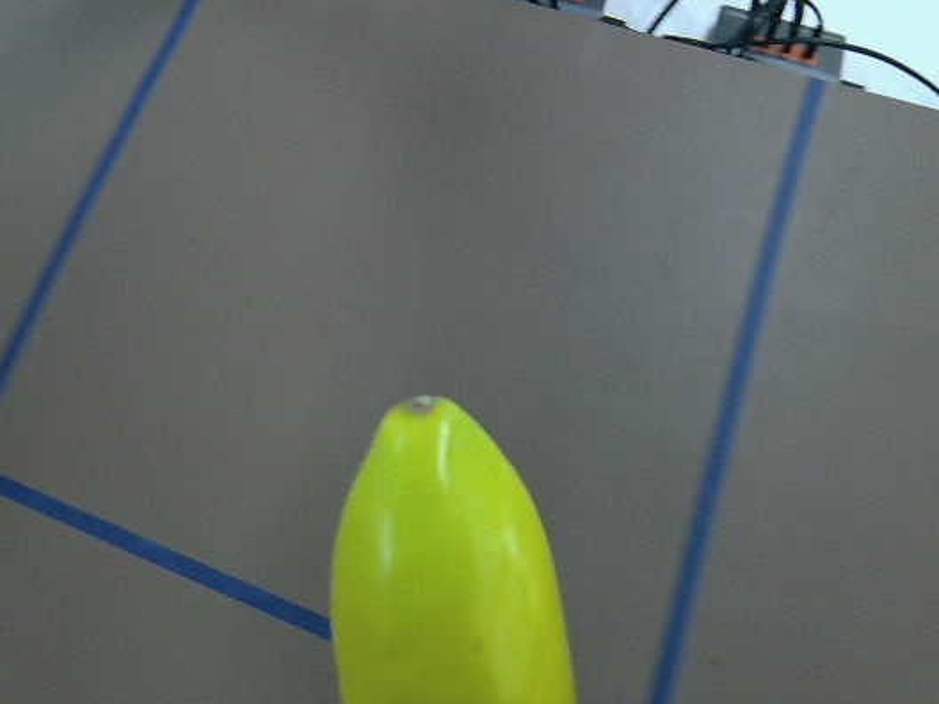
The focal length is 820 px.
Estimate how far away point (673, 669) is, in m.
0.40
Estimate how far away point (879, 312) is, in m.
0.44
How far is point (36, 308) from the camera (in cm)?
52.7
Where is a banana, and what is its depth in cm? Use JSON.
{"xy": [447, 616], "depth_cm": 11.7}
